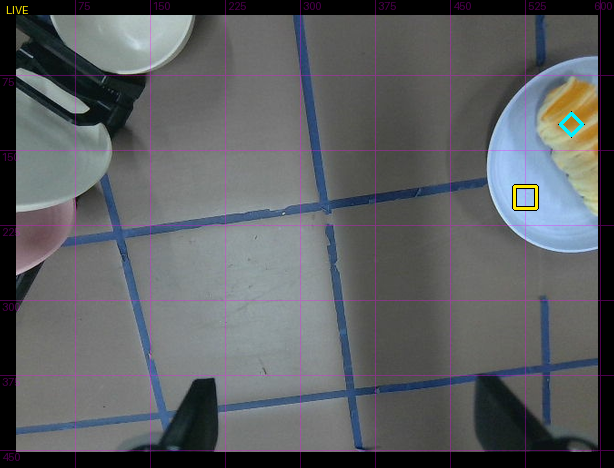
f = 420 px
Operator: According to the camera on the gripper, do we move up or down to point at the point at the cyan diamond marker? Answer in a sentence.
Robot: To face the point at the cyan diamond marker head-on, the arm should shift in its camera frame up.
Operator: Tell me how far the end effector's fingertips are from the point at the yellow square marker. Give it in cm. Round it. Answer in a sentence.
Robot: From the end effector fingertips to the point at the yellow square marker it is 39 cm.
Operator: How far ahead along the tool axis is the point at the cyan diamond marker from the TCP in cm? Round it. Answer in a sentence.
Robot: Counting only the direction the gripper points, the point at the cyan diamond marker is ahead of the jaw tips by 26 cm.
